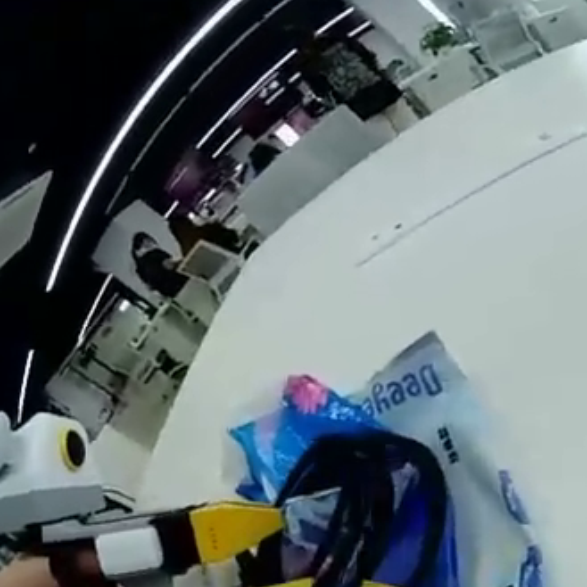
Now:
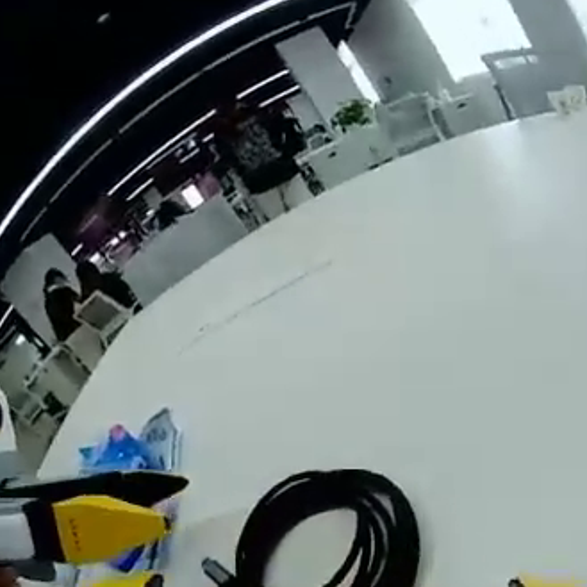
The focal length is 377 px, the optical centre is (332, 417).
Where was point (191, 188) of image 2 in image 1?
[284, 127]
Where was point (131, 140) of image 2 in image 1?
[204, 95]
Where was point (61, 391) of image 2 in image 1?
[175, 347]
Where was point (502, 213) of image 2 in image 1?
out of view
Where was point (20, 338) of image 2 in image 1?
[124, 303]
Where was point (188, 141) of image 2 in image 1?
[271, 82]
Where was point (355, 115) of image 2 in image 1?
[444, 37]
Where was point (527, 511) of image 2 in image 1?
out of view
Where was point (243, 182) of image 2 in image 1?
[346, 107]
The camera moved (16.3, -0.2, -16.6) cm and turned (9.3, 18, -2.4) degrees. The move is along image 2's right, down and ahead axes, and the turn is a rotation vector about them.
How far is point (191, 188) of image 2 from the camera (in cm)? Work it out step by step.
Same point in image 1: (284, 127)
Lens distortion: too large to triangulate
Estimated depth ≈ 275.2 cm
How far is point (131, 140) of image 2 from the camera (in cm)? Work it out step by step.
Same point in image 1: (204, 95)
Lens distortion: too large to triangulate
Estimated depth ≈ 341.9 cm
